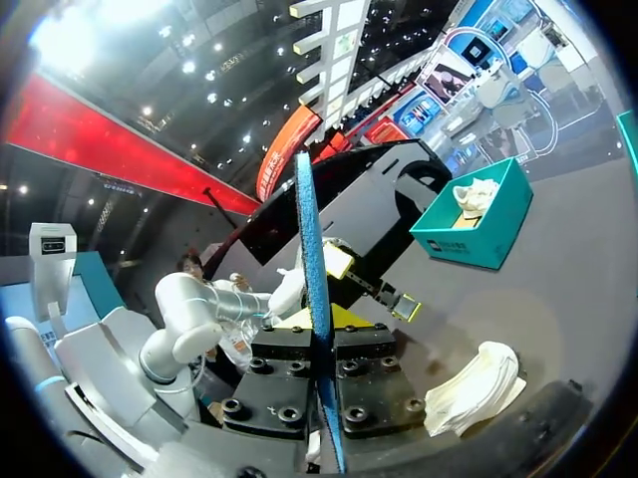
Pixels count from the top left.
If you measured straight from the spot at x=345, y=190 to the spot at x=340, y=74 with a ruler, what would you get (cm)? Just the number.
601.5
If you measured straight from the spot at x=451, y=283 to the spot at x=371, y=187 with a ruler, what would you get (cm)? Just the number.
230.5
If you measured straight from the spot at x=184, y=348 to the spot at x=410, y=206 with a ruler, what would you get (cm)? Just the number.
291.6
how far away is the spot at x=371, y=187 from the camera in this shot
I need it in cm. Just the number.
270.0
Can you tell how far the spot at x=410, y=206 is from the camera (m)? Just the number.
2.760
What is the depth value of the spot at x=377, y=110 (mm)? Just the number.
7248
